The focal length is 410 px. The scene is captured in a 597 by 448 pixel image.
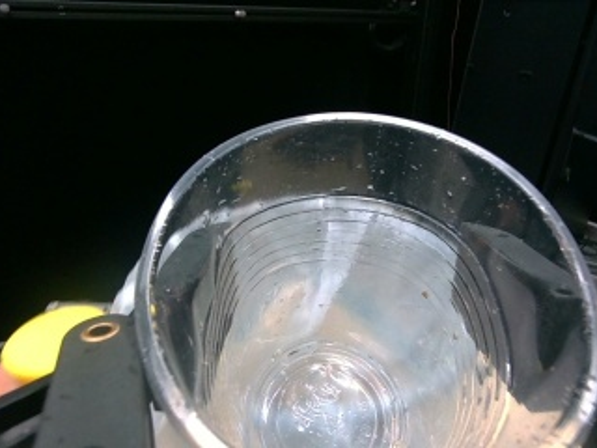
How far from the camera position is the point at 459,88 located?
5.247ft

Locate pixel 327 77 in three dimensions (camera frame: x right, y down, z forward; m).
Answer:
(0.087, -0.441, 1.216)

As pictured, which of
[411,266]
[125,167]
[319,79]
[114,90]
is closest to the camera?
[411,266]

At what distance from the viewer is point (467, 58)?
153.1cm

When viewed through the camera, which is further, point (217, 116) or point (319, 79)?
point (319, 79)

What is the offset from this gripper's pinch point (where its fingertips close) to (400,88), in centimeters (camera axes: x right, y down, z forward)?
(36.8, -51.2, 139.0)

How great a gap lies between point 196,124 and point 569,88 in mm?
1271

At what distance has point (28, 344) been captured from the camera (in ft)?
0.975

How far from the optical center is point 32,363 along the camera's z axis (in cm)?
28.6

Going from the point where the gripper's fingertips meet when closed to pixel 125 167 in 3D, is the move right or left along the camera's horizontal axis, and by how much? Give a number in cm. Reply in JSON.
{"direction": "left", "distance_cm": 42.9}

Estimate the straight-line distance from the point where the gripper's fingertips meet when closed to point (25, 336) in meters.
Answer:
0.296

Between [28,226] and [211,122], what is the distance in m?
0.492

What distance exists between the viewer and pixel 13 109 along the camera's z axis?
0.835 metres

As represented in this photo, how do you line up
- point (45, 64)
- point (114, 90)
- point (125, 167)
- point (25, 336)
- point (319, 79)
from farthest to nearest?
point (319, 79)
point (125, 167)
point (114, 90)
point (45, 64)
point (25, 336)

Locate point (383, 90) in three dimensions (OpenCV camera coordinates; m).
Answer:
(0.303, -0.476, 1.437)

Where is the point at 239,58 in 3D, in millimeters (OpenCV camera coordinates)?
(-149, -422, 1037)

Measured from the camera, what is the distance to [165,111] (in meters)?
0.987

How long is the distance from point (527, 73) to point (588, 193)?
70.7cm

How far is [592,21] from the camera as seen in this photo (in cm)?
126.4

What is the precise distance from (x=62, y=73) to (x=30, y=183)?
9.88 inches

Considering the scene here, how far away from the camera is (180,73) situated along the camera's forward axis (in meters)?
0.969

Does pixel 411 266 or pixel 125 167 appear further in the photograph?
pixel 125 167

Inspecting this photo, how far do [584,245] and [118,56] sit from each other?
89.26 inches

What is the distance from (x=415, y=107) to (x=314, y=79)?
51.4cm

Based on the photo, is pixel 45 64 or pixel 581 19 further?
pixel 581 19

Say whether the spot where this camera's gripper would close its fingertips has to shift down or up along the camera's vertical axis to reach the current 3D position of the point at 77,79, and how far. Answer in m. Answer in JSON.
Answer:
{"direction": "up", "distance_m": 0.313}

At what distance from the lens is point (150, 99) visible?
958 mm
